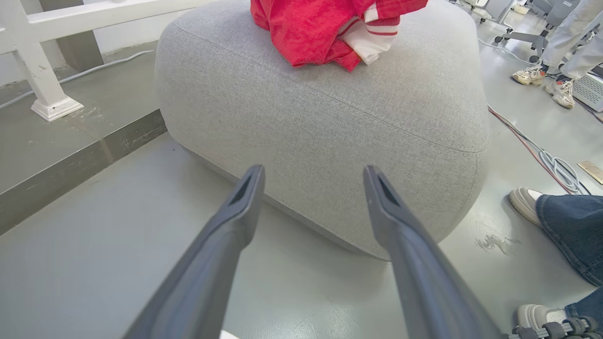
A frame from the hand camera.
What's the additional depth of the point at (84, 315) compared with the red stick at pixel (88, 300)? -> I'd need a view that shows the red stick, and this one doesn't.
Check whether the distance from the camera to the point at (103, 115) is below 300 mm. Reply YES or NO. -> NO
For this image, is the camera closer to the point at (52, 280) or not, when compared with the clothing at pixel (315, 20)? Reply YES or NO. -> NO
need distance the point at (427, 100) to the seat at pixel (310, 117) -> 151 mm
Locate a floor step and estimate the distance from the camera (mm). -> (72, 163), 470 mm
